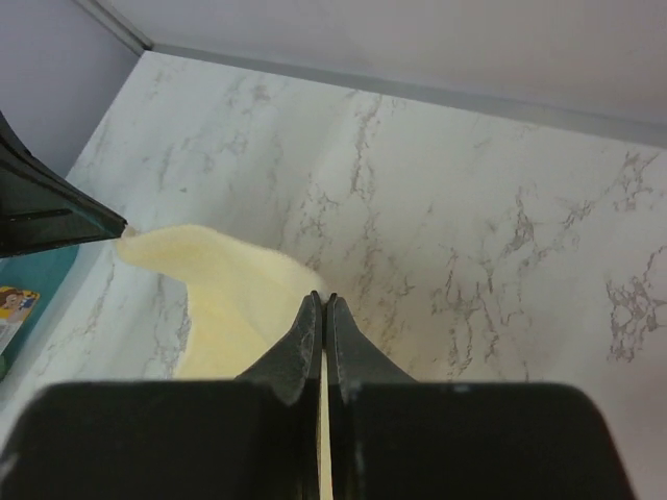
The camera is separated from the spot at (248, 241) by 16.0 in.
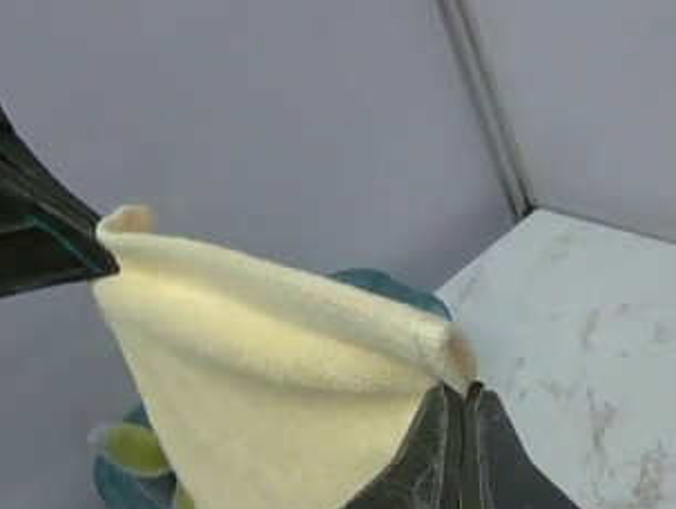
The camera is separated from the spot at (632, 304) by 35.1 in.
